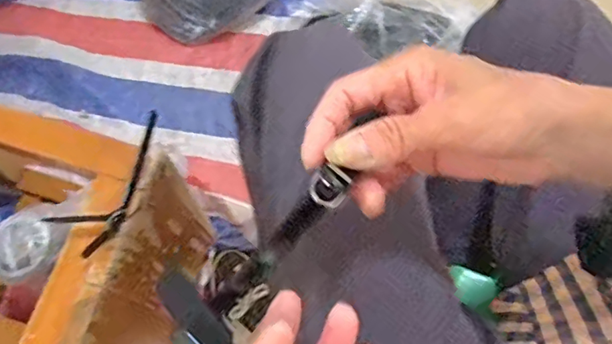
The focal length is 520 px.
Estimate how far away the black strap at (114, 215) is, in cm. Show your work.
Opposite edges: (42, 222), (155, 110)
Real span ≈ 13.0 cm
Span in pixels = √((155 − 42)² + (222 − 110)²) = 159 px
Depth = focal length × real span / span in pixels = 520 × 13.0 / 159 = 42.5 cm
